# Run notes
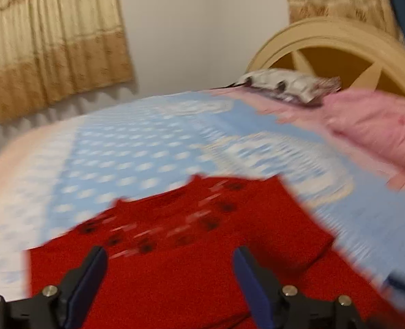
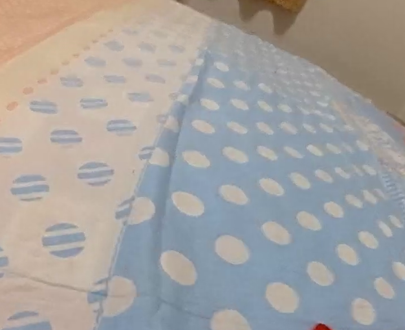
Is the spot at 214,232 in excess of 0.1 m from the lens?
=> Yes.
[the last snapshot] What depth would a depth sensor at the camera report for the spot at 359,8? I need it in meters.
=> 1.701 m.
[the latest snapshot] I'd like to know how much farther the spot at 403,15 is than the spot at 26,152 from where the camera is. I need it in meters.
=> 1.403 m.
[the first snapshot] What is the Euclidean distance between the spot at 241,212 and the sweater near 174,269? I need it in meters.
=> 0.133 m.
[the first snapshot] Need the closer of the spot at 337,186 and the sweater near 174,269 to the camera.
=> The sweater near 174,269.
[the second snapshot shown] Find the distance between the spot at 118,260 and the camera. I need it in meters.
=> 0.217 m.
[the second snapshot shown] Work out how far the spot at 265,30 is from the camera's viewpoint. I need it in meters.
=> 1.846 m.
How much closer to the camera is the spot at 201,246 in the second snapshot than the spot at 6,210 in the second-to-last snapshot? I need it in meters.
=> 0.065 m.
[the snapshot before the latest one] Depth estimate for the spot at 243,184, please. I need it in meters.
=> 0.367 m.
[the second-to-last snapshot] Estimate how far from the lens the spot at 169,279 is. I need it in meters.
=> 0.209 m.
